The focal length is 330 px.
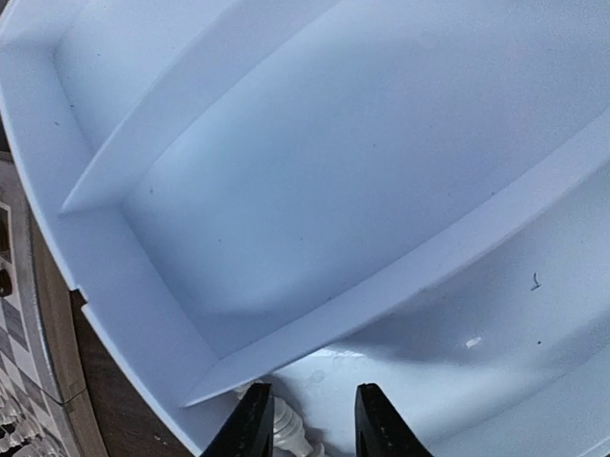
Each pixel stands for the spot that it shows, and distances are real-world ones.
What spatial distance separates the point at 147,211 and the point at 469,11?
0.136 meters

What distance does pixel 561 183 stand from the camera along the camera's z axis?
0.231ft

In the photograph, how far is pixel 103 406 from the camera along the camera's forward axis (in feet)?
0.547

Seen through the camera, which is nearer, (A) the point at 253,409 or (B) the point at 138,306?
(A) the point at 253,409

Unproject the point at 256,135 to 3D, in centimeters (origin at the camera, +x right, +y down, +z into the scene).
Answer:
(-1.6, -3.0, 10.3)

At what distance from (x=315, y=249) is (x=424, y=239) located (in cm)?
3.5

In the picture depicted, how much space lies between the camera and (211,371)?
11.2 cm

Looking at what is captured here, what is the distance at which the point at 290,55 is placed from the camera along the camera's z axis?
0.312 ft

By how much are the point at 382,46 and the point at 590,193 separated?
0.084m

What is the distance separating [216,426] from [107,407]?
128mm

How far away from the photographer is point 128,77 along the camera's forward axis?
0.112m

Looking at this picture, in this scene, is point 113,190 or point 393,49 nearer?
point 393,49

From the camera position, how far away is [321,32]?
3.59 inches

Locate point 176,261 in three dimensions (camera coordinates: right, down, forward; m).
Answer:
(-0.050, 0.013, 0.120)

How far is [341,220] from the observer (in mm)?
102

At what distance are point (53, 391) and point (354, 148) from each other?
21.5 centimetres

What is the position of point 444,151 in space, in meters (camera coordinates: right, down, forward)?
(0.042, -0.023, 0.090)

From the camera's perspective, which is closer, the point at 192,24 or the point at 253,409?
the point at 253,409

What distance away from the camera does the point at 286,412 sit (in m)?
0.115

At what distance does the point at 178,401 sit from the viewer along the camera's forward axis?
0.310 ft

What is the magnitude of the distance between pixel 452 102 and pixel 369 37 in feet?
0.107
